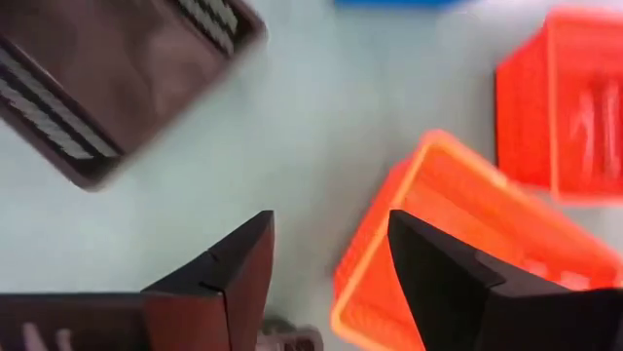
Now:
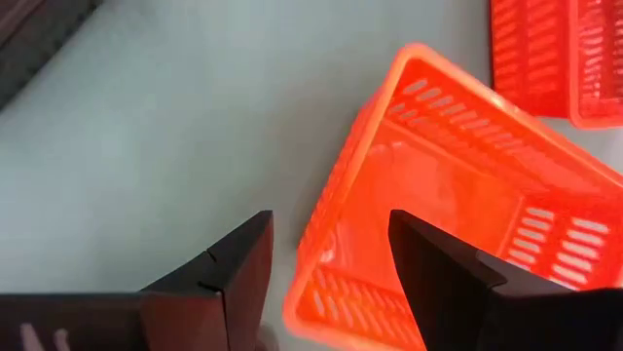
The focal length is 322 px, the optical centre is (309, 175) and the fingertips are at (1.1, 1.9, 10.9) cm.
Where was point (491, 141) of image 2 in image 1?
[493, 205]
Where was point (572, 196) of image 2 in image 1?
[559, 254]
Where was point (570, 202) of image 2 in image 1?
[558, 259]
